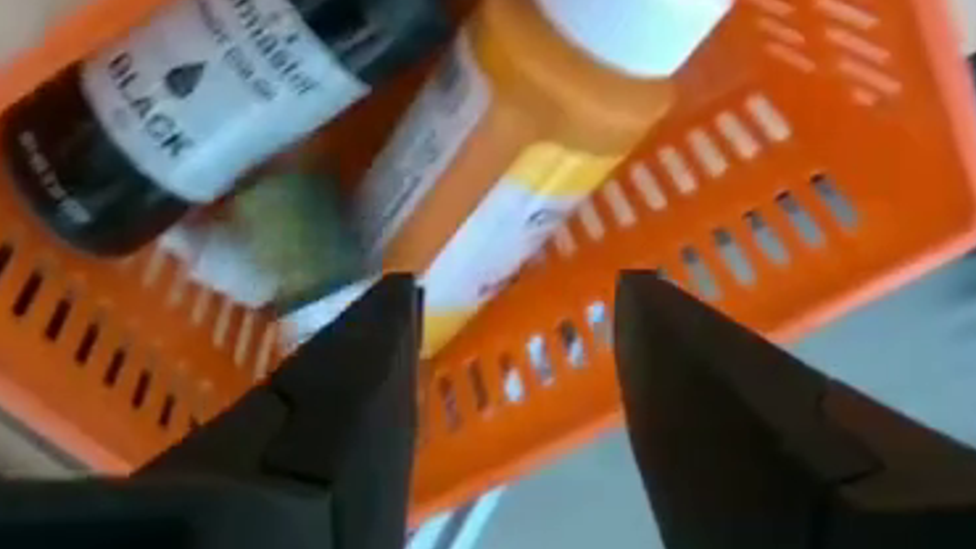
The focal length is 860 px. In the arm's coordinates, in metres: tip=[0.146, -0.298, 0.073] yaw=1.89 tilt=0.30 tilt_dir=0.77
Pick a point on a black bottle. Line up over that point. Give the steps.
Black bottle: at (241, 64)
Spot straight below the gripper: (465, 142)
Error right in the image ~ -0.035 m
Error up in the image ~ 0.012 m
Image right, in the arm's axes = (cos(yaw), sin(yaw)) = (cos(1.89), sin(1.89)) = (-0.314, 0.949)
Image up, in the arm's axes = (-sin(yaw), cos(yaw)) = (-0.949, -0.314)
Move = error right * image right + error up * image up = -0.035 * (-0.314, 0.949) + 0.012 * (-0.949, -0.314) = (0.000, -0.037) m
New position = tip + move = (0.146, -0.298) + (0.000, -0.037) = (0.146, -0.335) m
Distance to move = sqrt(0.000**2 + (-0.037)**2) = 0.037 m
Lined up before the move (within 0.02 m)? 0.037 >= 0.02, so no
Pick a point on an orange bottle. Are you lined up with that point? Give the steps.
Orange bottle: at (557, 88)
Spot straight below the gripper: (465, 142)
Error right in the image ~ 0.013 m
Error up in the image ~ 0.014 m
Image right, in the arm's axes = (cos(yaw), sin(yaw)) = (cos(1.89), sin(1.89)) = (-0.314, 0.949)
Image up, in the arm's axes = (-sin(yaw), cos(yaw)) = (-0.949, -0.314)
Move = error right * image right + error up * image up = 0.013 * (-0.314, 0.949) + 0.014 * (-0.949, -0.314) = (-0.017, 0.008) m
New position = tip + move = (0.146, -0.298) + (-0.017, 0.008) = (0.129, -0.290) m
Distance to move = sqrt((-0.017)**2 + 0.008**2) = 0.019 m
Lined up (within 0.02 m)? 0.019 < 0.02, so yes
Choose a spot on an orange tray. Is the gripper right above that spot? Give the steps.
Orange tray: at (877, 11)
Spot straight below the gripper: (465, 142)
Error right in the image ~ 0.062 m
Error up in the image ~ 0.022 m
Image right, in the arm's axes = (cos(yaw), sin(yaw)) = (cos(1.89), sin(1.89)) = (-0.314, 0.949)
Image up, in the arm's axes = (-sin(yaw), cos(yaw)) = (-0.949, -0.314)
Move = error right * image right + error up * image up = 0.062 * (-0.314, 0.949) + 0.022 * (-0.949, -0.314) = (-0.040, 0.052) m
New position = tip + move = (0.146, -0.298) + (-0.040, 0.052) = (0.106, -0.246) m
Distance to move = sqrt((-0.040)**2 + 0.052**2) = 0.066 m
Lined up (within 0.02 m)? 0.066 >= 0.02, so no
